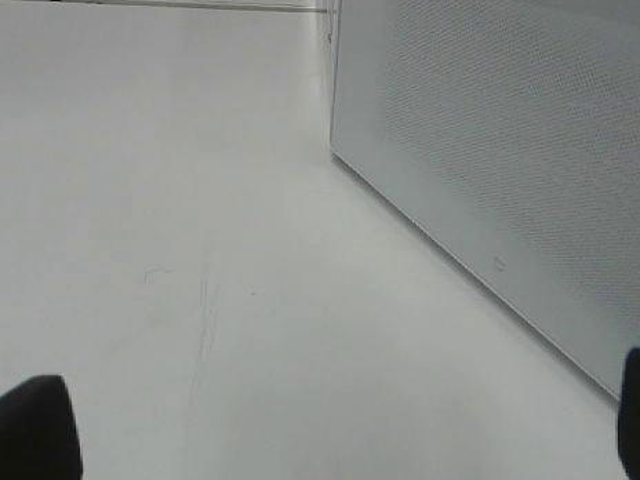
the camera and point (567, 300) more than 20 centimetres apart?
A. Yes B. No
A
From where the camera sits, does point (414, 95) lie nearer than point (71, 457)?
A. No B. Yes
A
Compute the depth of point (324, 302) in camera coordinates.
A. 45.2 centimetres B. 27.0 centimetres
A
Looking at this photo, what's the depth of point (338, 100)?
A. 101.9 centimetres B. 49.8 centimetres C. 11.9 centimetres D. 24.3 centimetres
B
